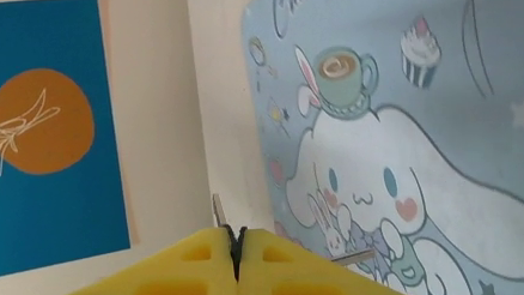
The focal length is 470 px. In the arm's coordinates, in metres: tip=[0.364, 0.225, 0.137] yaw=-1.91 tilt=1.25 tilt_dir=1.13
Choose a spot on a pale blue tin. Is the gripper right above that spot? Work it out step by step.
Pale blue tin: pixel (427, 98)
Spot straight below the gripper: right of the image
Error right in the image: about -0.096 m
Error up in the image: about -0.020 m
Image right, in the arm's axes = (cos(yaw), sin(yaw)) = (cos(-1.91), sin(-1.91)) = (-0.333, -0.943)
Image up, in the arm's axes = (-sin(yaw), cos(yaw)) = (0.943, -0.333)
Move = error right * image right + error up * image up = -0.096 * (-0.333, -0.943) + (-0.020) * (0.943, -0.333) = (0.013, 0.097) m
Target = tip + move = (0.364, 0.225) + (0.013, 0.097) = (0.377, 0.322) m
Distance to move = sqrt(0.013^2 + 0.097^2) = 0.098 m
Lined up (within 0.02 m)? 0.098 >= 0.02, so no
